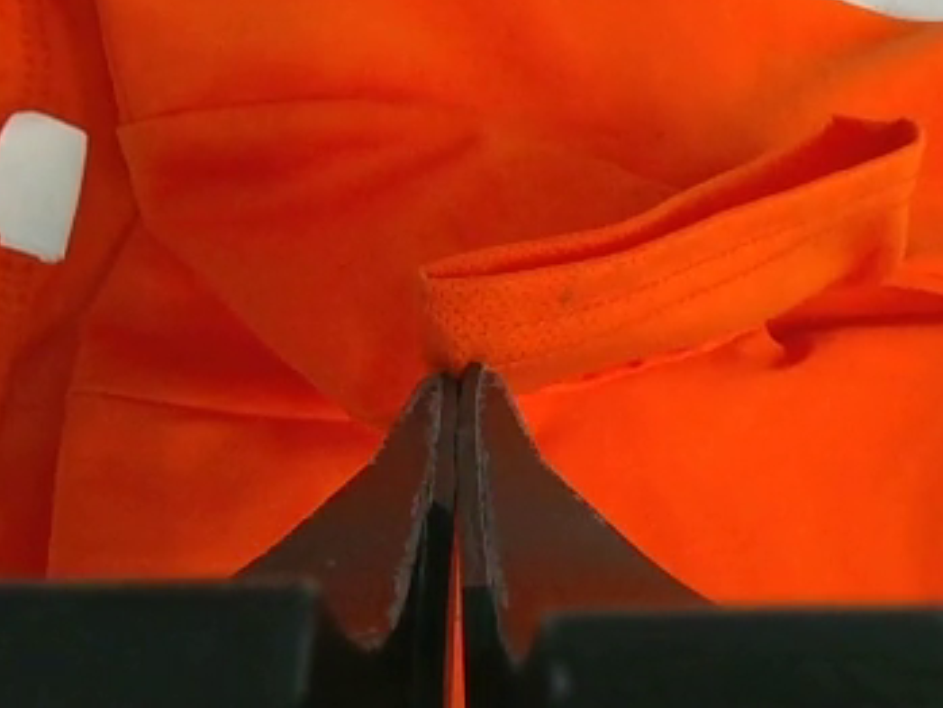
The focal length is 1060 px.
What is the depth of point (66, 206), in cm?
20.5
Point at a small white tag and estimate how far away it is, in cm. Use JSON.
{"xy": [31, 185], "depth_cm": 20.3}
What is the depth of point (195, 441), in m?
0.203
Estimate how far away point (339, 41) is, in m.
0.230
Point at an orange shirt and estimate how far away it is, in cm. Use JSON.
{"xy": [725, 77], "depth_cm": 29.1}
